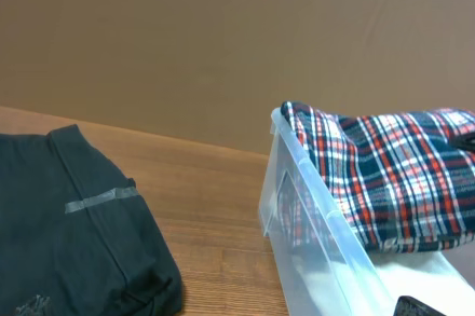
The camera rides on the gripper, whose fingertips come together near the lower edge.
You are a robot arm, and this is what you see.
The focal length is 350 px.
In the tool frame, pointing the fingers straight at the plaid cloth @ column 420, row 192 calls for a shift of 18.2 centimetres right and 7.3 centimetres down.
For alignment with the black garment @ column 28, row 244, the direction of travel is left.
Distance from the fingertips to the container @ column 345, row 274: 13.0 centimetres.
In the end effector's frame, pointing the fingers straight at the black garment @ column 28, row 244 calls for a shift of 15.6 centimetres left and 8.8 centimetres down.
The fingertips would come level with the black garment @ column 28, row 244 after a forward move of 15.7 centimetres.
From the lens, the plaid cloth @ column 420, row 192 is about 32.4 centimetres away.
